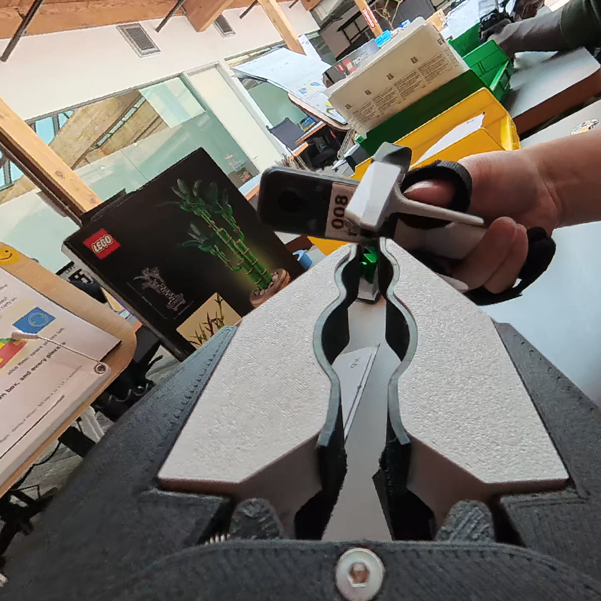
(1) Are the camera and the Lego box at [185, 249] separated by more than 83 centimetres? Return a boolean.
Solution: false
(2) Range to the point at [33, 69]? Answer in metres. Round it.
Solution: 4.79 metres
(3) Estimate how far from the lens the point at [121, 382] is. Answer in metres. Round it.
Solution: 1.97 metres
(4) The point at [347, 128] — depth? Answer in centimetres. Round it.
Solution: 132 centimetres
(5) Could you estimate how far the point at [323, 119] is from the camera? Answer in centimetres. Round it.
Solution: 130 centimetres
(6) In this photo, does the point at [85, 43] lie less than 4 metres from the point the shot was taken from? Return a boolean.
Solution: false
